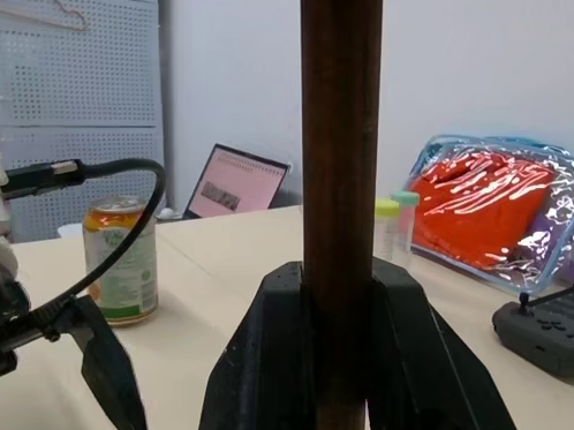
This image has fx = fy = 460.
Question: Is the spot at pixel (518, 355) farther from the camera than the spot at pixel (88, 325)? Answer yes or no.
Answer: yes

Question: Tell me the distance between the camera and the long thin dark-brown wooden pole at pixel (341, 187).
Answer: roughly 3.0 inches

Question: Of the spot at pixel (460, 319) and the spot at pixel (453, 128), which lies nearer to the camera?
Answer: the spot at pixel (460, 319)

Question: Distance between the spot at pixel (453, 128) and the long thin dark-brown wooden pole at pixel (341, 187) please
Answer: roughly 28.3 inches

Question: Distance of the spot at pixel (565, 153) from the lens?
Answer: roughly 23.5 inches

